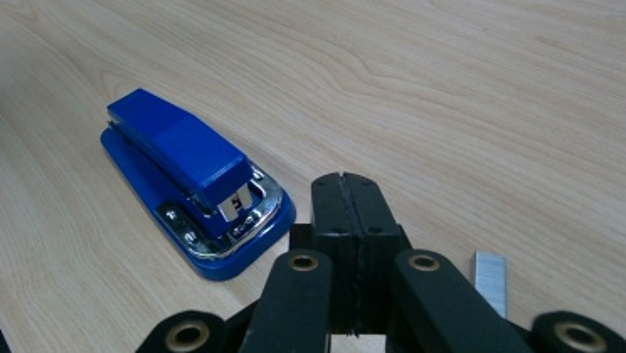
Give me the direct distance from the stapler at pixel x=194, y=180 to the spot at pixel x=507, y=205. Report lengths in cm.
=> Best guess: 14.9cm.
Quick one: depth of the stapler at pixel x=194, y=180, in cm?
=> 13.8cm, roughly.
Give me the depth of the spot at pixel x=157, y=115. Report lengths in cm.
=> That's 17.1cm.
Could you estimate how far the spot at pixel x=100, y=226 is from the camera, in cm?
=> I'd say 19.6cm.
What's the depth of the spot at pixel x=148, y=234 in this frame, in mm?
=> The spot at pixel x=148, y=234 sits about 190mm away.
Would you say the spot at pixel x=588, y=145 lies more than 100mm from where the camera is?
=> yep
